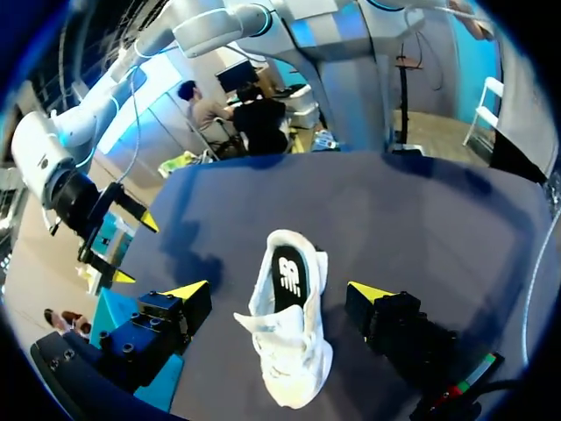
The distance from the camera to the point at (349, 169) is 42.3 cm.
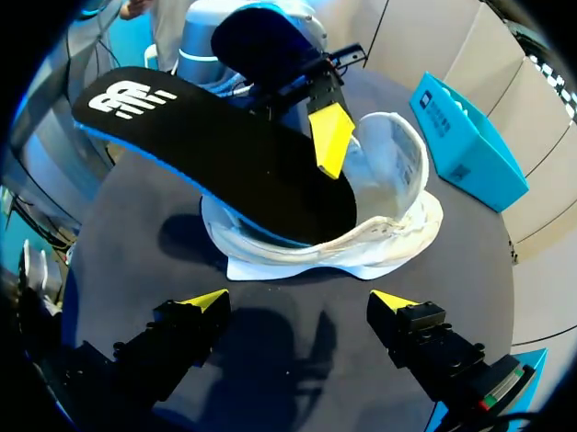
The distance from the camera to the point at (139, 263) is 18.9 cm.
